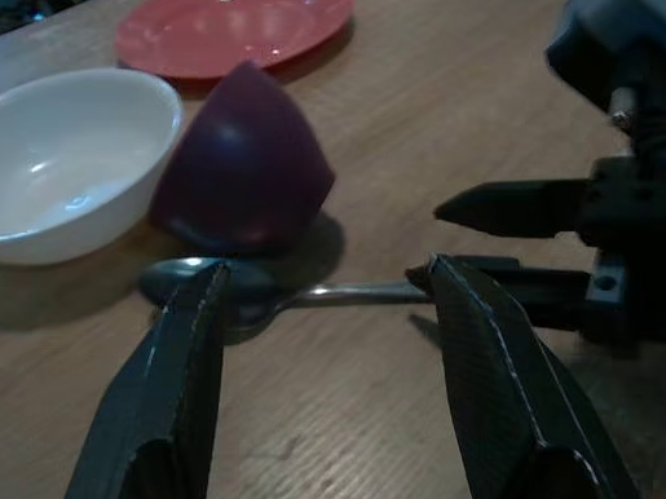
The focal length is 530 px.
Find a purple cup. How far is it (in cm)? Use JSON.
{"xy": [247, 179], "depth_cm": 22.9}
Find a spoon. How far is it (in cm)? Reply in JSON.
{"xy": [256, 295], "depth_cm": 23.8}
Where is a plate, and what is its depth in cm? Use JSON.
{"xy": [204, 26], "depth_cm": 47.9}
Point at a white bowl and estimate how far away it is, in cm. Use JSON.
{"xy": [40, 175], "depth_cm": 32.3}
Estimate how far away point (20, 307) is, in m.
0.26
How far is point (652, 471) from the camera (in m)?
0.18
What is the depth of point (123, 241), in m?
0.29
